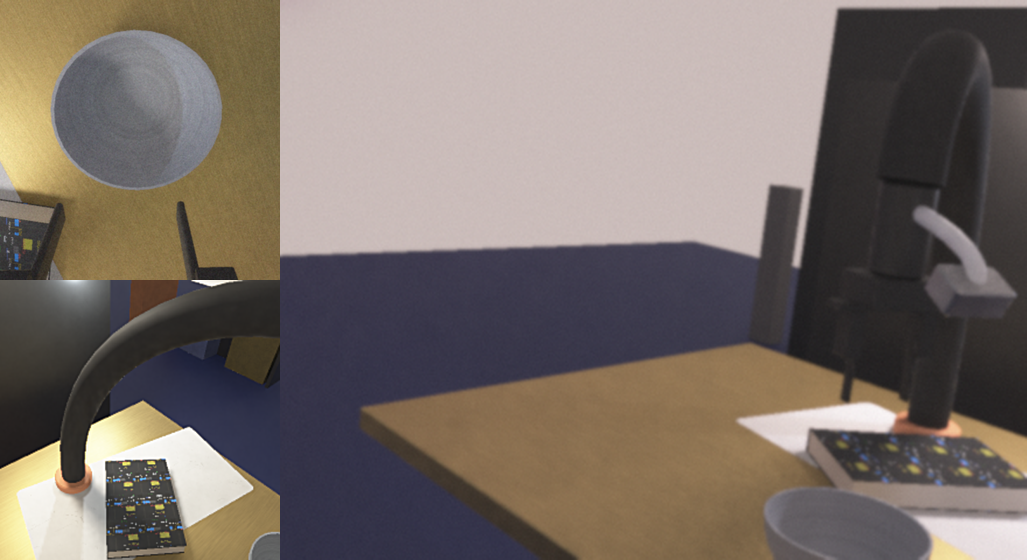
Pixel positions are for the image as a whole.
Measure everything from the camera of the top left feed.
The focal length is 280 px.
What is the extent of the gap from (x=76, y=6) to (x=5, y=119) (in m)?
0.146

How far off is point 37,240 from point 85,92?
0.670 feet

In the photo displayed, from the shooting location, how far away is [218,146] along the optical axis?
1.077 feet

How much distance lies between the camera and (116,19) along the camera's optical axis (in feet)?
0.869

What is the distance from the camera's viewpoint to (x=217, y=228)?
387 millimetres

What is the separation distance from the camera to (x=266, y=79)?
293 millimetres

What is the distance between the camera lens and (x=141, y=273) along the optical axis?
0.427 meters

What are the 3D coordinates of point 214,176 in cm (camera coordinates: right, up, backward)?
(9.3, -4.6, -34.7)

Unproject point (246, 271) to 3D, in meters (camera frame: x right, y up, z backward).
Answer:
(0.164, -0.204, -0.428)

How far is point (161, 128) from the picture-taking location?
1.011 ft

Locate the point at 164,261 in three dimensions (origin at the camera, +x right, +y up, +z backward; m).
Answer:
(0.037, -0.184, -0.416)

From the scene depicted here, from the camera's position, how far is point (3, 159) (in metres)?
0.333

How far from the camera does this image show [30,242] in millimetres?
354

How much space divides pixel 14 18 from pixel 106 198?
0.755 feet

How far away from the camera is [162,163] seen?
294mm
